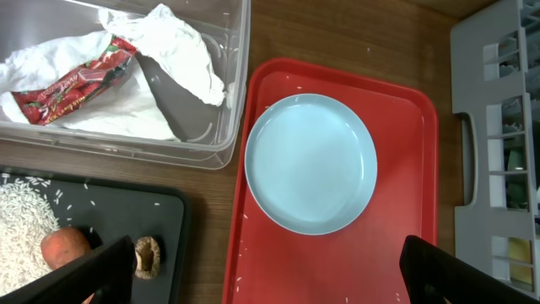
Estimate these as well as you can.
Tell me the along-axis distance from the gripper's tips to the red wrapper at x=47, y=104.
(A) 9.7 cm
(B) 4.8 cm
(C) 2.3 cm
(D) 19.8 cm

D

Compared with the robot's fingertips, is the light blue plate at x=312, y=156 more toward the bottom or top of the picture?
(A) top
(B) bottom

A

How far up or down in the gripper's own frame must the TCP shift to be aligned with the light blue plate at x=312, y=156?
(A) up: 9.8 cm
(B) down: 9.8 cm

B

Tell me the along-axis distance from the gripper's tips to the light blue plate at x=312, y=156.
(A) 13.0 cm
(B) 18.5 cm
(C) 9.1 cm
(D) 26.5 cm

D

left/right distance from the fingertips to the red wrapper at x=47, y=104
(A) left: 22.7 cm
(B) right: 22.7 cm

A

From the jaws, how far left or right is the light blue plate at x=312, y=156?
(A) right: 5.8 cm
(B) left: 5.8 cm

A

